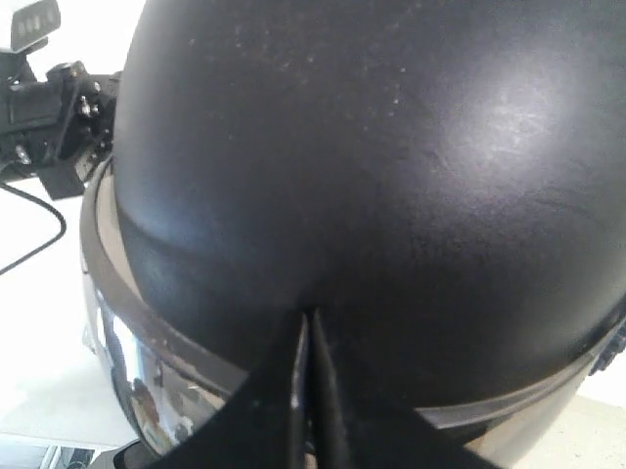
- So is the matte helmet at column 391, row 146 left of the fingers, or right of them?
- Right
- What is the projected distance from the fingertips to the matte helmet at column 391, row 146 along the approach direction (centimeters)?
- Around 0.6 centimeters
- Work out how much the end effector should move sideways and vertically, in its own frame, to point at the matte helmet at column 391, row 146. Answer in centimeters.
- Right: 1.9 centimeters, up: 4.8 centimeters
